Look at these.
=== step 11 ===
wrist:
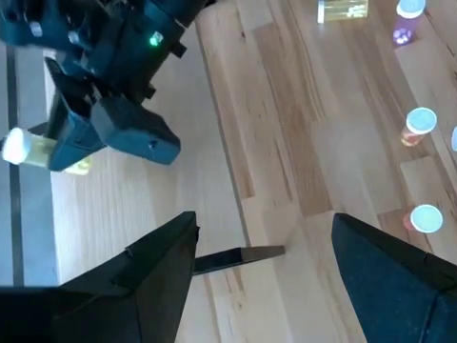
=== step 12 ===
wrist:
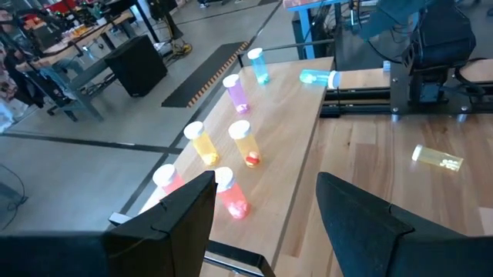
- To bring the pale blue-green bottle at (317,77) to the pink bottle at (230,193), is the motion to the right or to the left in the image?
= left
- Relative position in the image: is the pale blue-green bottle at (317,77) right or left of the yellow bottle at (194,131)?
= right
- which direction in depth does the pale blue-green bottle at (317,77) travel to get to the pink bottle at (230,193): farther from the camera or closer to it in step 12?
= closer
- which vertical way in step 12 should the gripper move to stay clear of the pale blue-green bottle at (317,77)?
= down
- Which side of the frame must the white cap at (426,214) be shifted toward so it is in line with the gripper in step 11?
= left
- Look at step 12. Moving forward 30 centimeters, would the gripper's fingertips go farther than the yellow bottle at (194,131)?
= Yes.
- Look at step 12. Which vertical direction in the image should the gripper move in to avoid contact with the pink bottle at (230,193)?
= up
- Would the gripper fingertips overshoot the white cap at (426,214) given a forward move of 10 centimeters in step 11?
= No.
